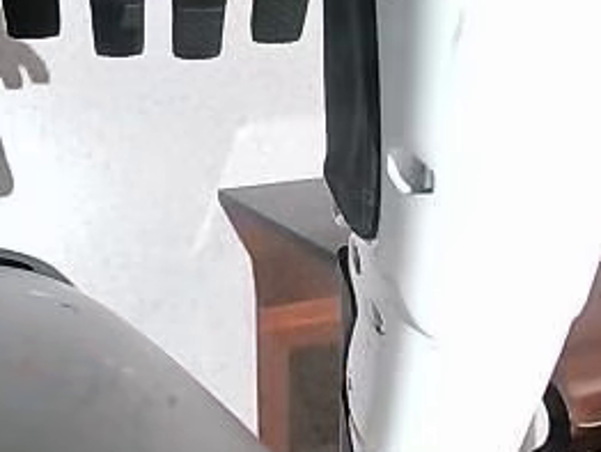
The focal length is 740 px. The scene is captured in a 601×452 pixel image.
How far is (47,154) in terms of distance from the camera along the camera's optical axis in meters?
0.70

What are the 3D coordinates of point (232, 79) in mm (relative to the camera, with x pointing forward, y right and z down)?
(779, -70, -156)

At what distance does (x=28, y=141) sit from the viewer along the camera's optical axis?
26.93 inches

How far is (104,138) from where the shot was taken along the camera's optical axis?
0.72 m

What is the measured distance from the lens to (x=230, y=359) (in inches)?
33.00

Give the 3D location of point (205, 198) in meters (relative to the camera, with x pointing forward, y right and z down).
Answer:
(0.789, -0.100, -0.029)

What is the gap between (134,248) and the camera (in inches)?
29.89

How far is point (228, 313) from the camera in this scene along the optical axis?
82.7 centimetres

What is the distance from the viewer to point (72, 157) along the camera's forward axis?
0.71 m

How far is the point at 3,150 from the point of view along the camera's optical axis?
0.67 metres

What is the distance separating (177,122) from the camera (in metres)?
0.76

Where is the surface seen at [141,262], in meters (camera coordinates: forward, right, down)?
(0.765, -0.164, 0.039)
